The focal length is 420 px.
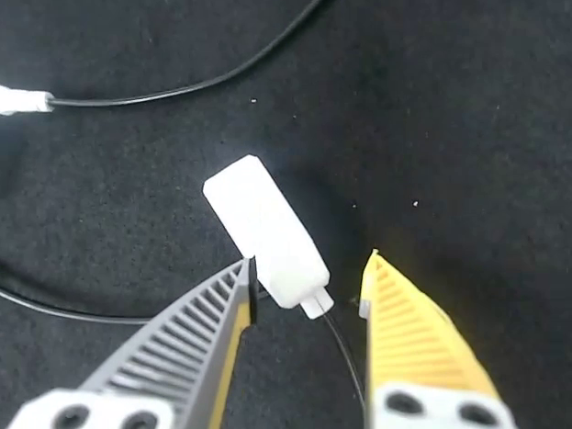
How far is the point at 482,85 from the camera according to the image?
0.16 metres

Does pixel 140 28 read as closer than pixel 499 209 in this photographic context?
No

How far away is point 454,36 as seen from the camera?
159 millimetres

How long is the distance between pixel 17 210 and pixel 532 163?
0.20m

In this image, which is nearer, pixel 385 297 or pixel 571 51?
pixel 385 297

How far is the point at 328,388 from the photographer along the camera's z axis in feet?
0.50

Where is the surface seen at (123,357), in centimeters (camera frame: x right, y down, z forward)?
(-3.4, 3.0, 8.7)

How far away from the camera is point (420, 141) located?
15.7 cm

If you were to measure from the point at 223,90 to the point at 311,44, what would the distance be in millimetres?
39

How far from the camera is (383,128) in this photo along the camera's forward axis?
0.521ft

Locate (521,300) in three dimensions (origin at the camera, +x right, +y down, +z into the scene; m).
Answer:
(0.082, 0.030, 0.149)

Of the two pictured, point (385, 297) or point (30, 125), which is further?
point (30, 125)

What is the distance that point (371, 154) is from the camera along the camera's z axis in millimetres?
158

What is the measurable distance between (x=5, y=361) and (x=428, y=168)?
181 mm

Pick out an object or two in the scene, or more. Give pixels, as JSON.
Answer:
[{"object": "white plug", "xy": [268, 232]}]

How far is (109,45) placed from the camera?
0.17 m

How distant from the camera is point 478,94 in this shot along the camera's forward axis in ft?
0.51

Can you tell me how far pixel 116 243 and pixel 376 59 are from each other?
4.92 inches
